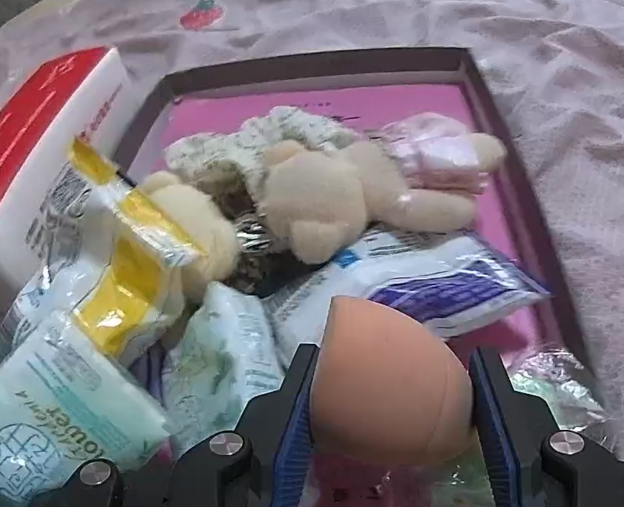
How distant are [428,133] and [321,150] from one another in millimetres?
46

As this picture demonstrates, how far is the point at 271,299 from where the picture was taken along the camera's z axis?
0.164 m

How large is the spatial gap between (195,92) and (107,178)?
18.3 centimetres

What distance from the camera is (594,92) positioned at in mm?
262

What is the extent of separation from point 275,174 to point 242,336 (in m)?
0.072

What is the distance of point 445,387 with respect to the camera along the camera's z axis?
0.097 m

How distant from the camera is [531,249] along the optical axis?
7.26 inches

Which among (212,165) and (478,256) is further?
(212,165)

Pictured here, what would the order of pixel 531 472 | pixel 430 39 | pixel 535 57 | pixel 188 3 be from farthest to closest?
pixel 188 3, pixel 430 39, pixel 535 57, pixel 531 472

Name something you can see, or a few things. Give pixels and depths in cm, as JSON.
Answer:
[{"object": "beige plush bear", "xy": [328, 200], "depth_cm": 16.7}, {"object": "purple-white packet", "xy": [439, 284], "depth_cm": 15.9}, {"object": "tan egg-shaped makeup sponge", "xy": [391, 383], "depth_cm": 9.5}]

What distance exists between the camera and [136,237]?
152 mm

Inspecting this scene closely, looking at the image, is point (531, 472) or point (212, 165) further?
point (212, 165)

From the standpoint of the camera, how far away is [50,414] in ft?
0.373

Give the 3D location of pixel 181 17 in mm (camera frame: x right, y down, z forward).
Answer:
(-169, -278, 481)

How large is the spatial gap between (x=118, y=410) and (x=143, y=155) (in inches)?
7.99

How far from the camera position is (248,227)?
175 mm

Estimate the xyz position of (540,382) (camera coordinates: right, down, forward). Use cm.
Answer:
(6.9, 4.1, 12.4)

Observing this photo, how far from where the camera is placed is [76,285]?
15.1 cm
